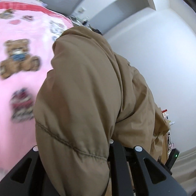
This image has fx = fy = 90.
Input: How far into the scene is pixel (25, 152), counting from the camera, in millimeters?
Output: 156
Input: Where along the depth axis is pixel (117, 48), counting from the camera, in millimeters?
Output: 2128
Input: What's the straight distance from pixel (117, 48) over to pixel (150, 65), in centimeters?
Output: 95.7
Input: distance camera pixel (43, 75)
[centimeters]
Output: 30.0
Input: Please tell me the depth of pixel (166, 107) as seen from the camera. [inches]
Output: 61.4
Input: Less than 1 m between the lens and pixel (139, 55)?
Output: no
